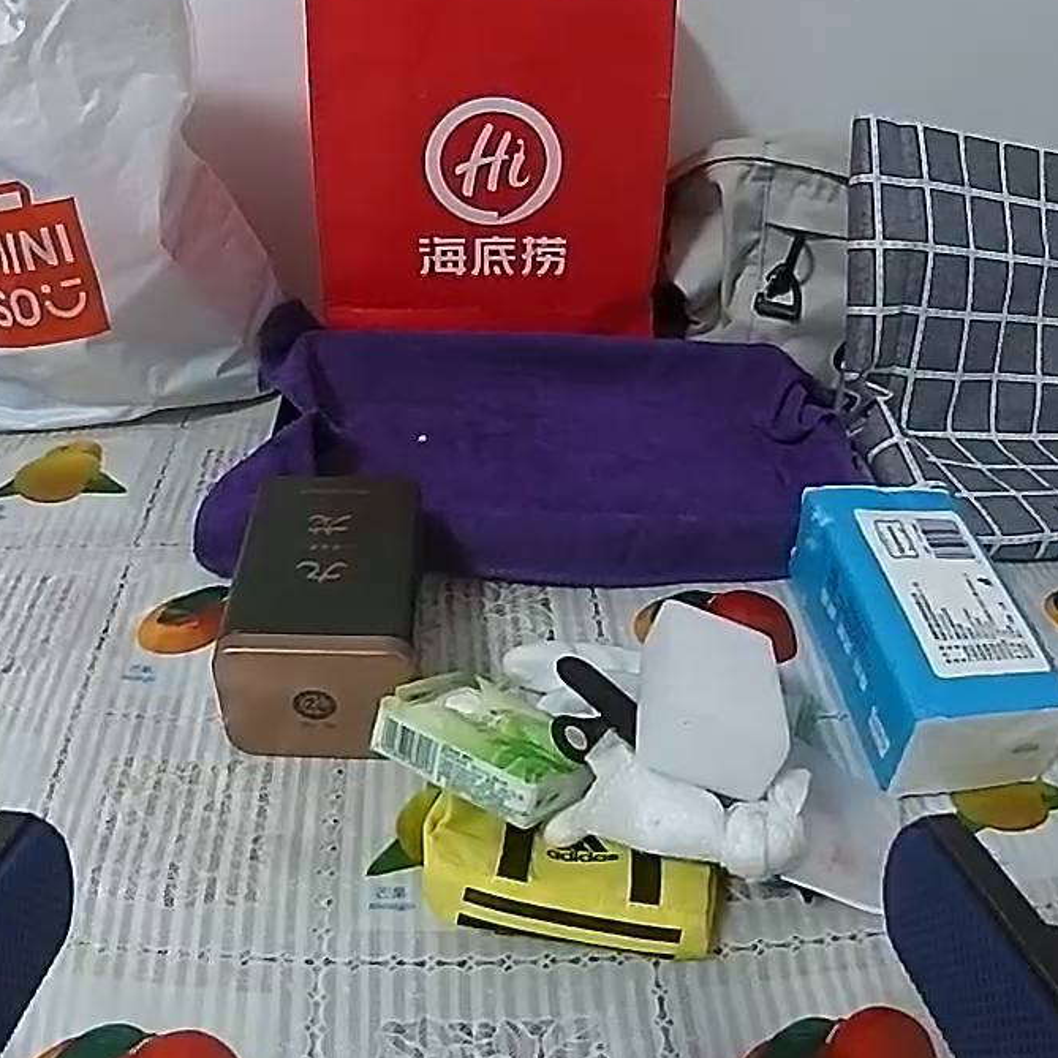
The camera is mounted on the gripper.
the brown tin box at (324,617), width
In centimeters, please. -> roughly 8 centimeters
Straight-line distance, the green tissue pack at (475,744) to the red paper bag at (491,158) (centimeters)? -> roughly 39 centimeters
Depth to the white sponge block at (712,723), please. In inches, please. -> roughly 13 inches
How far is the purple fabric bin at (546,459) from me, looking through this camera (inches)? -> roughly 23 inches
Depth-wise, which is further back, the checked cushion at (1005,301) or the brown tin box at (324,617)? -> the checked cushion
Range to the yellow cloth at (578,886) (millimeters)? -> roughly 328 millimeters
